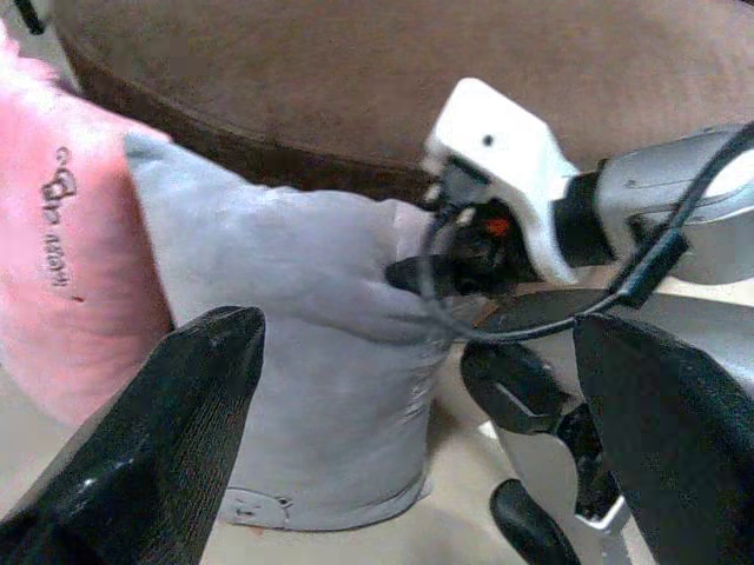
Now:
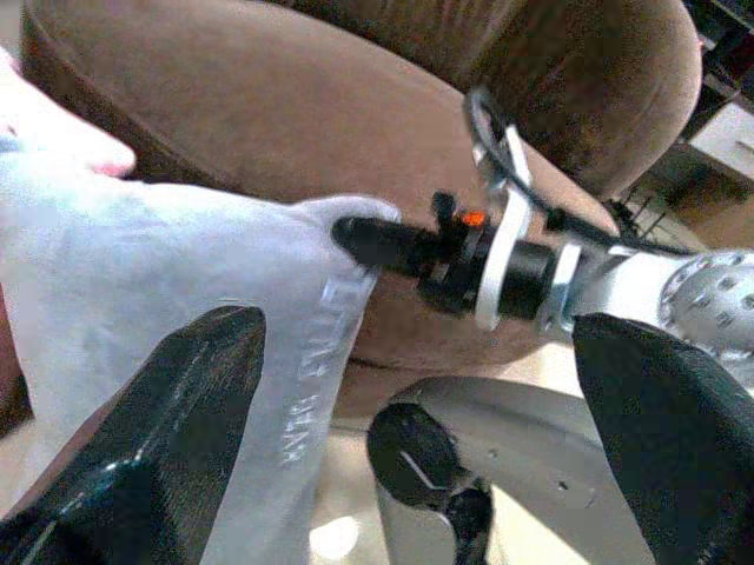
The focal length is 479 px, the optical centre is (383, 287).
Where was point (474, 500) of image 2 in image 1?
[589, 417]
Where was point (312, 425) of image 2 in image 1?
[403, 365]
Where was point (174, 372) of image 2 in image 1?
on the gripper
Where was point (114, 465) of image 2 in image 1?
on the gripper
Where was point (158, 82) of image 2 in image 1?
[170, 52]
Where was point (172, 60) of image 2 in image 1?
[177, 21]
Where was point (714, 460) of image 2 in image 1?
on the gripper
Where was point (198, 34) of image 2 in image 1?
out of view
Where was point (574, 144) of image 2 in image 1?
out of view
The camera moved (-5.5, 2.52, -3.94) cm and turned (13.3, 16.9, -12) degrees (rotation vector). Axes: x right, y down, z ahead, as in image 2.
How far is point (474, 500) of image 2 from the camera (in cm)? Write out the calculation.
Same point in image 1: (589, 417)
Lens distortion: small
Corrected for the turn = (589, 417) rotated by (-13.3, -16.9, 12) degrees = (406, 560)
Shift in x = 406 - 474 = -68 px
Pixels from centre = 406 - 383 = 23 px
Depth = (focal length × move right - pixels from centre × move ahead) / shift = (479 × (-5.5) - 23 × (-3.94)) / (-68) = (-2634.5 - (-90.62)) / (-68) = -2543.88 / (-68) = 37.4 cm
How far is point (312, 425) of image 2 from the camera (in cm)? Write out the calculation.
Same point in image 1: (403, 365)
Lens distortion: small
Corrected for the turn = (403, 365) rotated by (-13.3, -16.9, 12) degrees = (224, 478)
Shift in x = 224 - 312 = -88 px
Pixels from centre = 224 - 383 = -159 px
Depth = (focal length × move right - pixels from centre × move ahead) / shift = (479 × (-5.5) - (-159) × (-3.94)) / (-88) = (-2634.5 - 626.46) / (-88) = -3260.96 / (-88) = 37.1 cm
